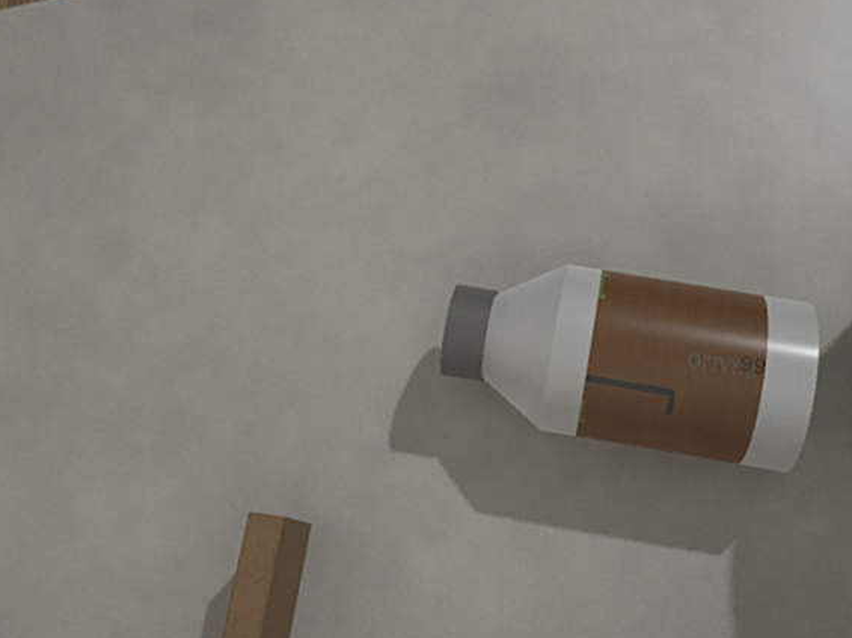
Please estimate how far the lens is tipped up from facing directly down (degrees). roughly 16°
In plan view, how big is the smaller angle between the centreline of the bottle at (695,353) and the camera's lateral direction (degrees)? roughly 11°
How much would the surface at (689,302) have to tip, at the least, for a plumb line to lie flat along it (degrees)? roughly 54°
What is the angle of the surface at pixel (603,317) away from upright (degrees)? roughly 78°
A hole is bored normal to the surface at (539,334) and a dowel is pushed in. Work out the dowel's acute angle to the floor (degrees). roughly 57°
